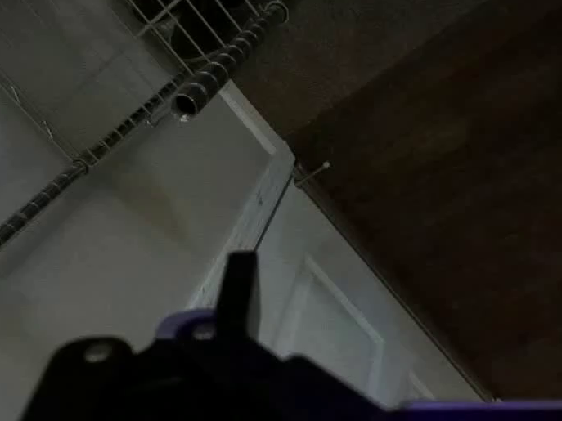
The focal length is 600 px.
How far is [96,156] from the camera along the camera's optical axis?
0.827 meters

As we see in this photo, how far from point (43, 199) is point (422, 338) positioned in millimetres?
1186

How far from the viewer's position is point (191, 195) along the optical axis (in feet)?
3.766

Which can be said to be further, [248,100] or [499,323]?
[499,323]

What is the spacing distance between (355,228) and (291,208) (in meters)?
0.267

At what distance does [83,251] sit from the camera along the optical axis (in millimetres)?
872

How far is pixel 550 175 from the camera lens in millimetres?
1407

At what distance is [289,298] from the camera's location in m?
1.210

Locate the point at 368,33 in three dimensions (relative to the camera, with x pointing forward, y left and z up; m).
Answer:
(1.334, -0.196, 0.393)

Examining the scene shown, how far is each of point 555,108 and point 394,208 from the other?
1.513ft

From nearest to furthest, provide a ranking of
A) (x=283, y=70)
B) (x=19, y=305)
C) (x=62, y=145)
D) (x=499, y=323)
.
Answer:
(x=19, y=305), (x=62, y=145), (x=283, y=70), (x=499, y=323)

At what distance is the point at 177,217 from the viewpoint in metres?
1.077

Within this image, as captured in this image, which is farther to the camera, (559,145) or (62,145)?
(559,145)

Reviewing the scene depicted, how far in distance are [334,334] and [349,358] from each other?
61 millimetres

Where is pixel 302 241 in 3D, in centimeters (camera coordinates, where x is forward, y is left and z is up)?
(138.0, -5.0, -7.2)

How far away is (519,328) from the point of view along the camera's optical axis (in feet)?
5.506

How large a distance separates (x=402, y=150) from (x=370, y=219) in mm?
223

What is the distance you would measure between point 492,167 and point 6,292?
1.111 m

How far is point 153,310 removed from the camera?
91.7cm

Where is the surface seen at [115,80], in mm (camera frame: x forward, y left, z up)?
(1113, 299, 236)

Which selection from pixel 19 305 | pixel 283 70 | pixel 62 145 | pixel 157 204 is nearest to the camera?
pixel 19 305

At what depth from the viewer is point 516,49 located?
1.271 meters
